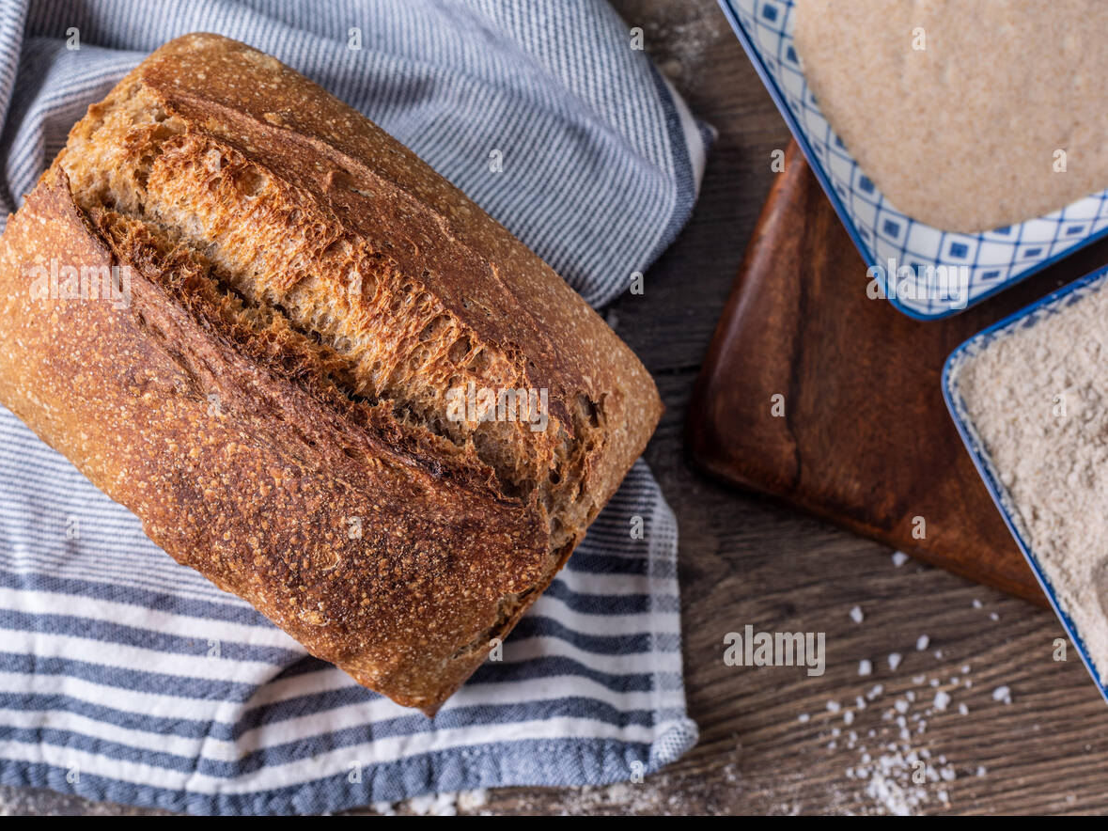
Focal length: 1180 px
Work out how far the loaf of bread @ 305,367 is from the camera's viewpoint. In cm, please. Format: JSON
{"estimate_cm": 39.4}

